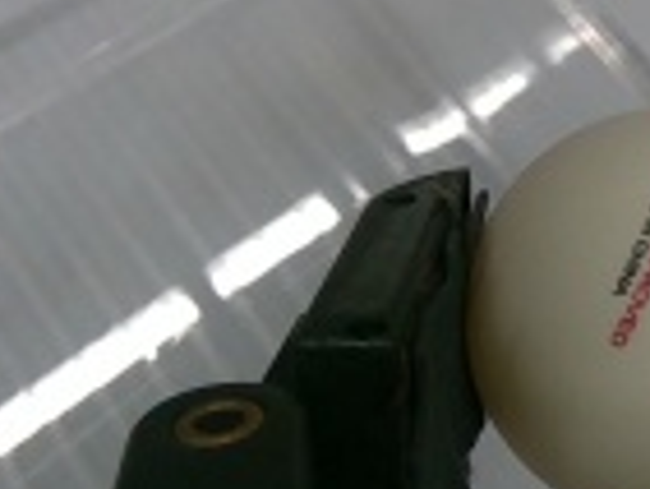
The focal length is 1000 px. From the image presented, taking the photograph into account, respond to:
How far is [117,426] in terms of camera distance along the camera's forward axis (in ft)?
0.677

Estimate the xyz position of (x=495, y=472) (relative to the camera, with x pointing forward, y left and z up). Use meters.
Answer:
(0.191, -0.033, -0.044)

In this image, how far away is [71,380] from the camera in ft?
0.689

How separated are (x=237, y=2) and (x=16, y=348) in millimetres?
85

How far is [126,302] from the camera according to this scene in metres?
0.213

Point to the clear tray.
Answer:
(16, 131)

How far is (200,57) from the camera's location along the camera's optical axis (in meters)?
0.226

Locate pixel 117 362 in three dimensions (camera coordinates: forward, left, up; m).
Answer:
(0.210, 0.038, -0.023)

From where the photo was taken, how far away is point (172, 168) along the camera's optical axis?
0.721 ft

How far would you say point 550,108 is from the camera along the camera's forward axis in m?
0.212

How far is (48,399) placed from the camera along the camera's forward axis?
0.209 metres

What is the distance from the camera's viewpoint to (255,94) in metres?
0.222
